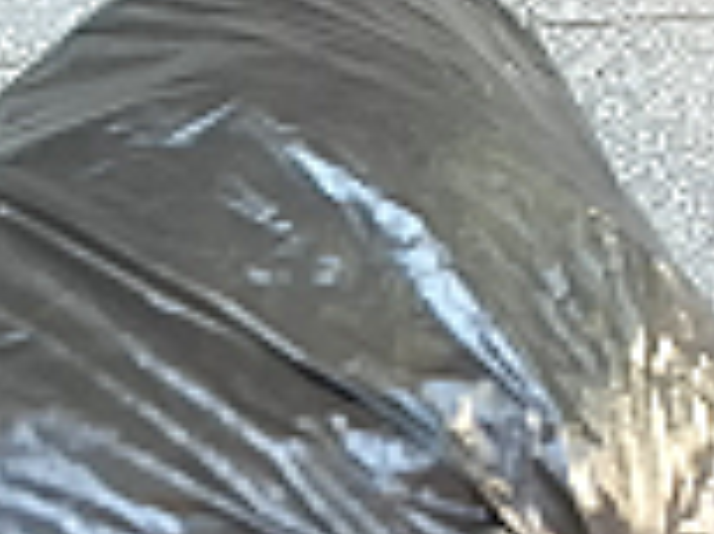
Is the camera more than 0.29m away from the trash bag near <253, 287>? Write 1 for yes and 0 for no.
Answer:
0
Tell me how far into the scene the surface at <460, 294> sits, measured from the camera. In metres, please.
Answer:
0.12m
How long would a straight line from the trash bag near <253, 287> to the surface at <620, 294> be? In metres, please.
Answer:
0.08m
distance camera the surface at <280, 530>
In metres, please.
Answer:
0.11m
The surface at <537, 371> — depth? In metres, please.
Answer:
0.11m
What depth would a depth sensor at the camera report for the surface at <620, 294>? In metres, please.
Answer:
0.13m
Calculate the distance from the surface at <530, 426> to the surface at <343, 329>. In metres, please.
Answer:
0.04m
